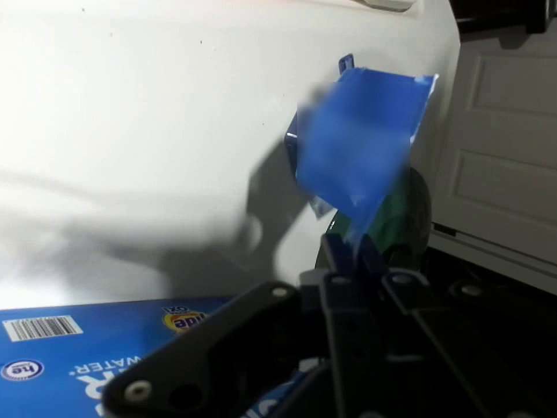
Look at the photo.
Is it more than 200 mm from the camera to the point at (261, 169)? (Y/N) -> Y.
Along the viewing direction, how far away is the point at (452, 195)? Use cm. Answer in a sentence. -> In this image, the depth of the point at (452, 195) is roughly 172.2 cm.
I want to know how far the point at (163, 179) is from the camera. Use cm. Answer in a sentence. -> Seen from the camera, the point at (163, 179) lies at a depth of 32.2 cm.
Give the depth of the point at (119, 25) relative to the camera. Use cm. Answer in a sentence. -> The camera is separated from the point at (119, 25) by 26.9 cm.
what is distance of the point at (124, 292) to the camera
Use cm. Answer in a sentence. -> The point at (124, 292) lies at roughly 32.8 cm from the camera.
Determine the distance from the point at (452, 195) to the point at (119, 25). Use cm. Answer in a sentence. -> The 3D distance between the point at (452, 195) and the point at (119, 25) comes to 165.9 cm.
